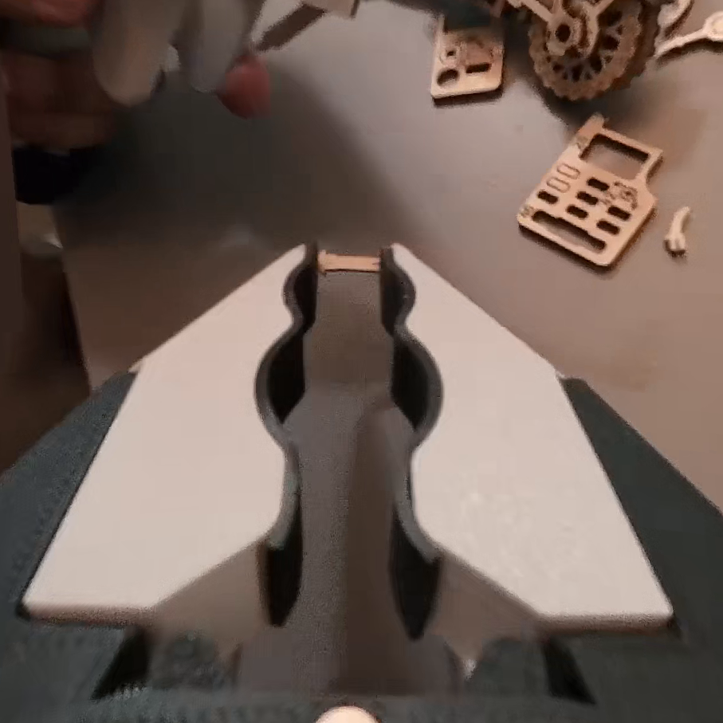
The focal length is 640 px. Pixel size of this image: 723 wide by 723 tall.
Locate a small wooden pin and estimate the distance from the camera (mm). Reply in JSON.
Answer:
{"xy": [347, 264], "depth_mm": 153}

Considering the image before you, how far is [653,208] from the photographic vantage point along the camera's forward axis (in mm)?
160

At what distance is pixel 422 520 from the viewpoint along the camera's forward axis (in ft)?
0.25

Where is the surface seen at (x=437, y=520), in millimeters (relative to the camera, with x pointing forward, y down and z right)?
(75, 18, 9)

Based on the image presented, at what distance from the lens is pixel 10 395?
20.7 centimetres

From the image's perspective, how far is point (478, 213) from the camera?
0.587 ft

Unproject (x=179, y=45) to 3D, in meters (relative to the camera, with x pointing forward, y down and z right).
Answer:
(0.180, -0.093, -0.053)

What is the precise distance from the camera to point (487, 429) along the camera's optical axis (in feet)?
0.28

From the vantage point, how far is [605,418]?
89 millimetres

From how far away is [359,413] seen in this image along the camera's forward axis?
0.18 m

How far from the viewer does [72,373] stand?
0.22 metres
